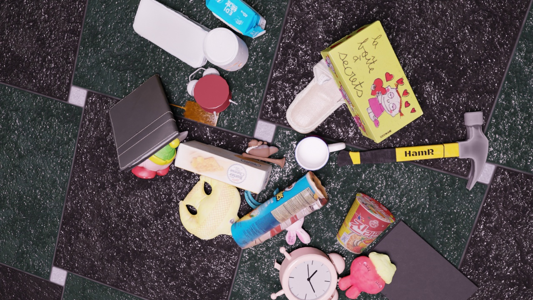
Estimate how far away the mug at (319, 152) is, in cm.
86.9
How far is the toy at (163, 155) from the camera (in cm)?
90.8
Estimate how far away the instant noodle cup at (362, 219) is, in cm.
86.7
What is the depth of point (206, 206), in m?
0.90
